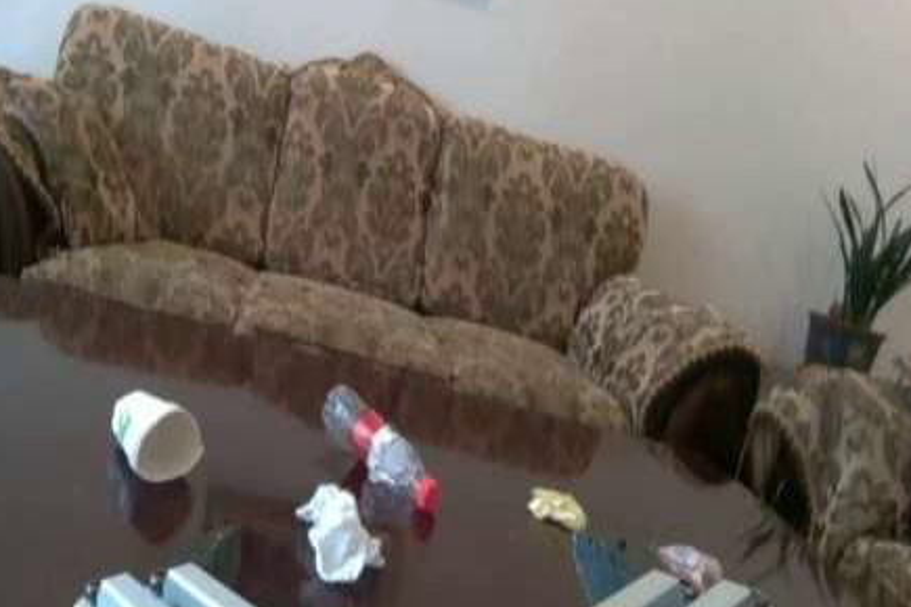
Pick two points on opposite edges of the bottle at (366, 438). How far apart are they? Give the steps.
Actual span: about 20.4 cm
Endpoints: (325, 400), (437, 504)
Span in the image = sqrt((437 - 325)^2 + (504 - 400)^2) = 153 px
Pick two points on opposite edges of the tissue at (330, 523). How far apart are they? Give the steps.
Actual span: about 9.9 cm
Endpoints: (314, 492), (359, 577)
Span in the image = sqrt((359 - 314)^2 + (577 - 492)^2) = 96 px
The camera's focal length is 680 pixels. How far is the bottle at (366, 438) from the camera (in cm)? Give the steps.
Distance = focal length * actual span / span in the image = 680 * 20.4 / 153 = 90.7 cm
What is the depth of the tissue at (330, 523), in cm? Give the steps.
Distance = focal length * actual span / span in the image = 680 * 9.9 / 96 = 70.1 cm
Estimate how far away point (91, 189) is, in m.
1.89
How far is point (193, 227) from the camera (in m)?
2.28
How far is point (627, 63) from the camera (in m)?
2.66
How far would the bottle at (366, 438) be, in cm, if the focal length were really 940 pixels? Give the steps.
Distance = focal length * actual span / span in the image = 940 * 20.4 / 153 = 125.3 cm
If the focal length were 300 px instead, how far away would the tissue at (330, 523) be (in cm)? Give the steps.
Distance = focal length * actual span / span in the image = 300 * 9.9 / 96 = 30.9 cm
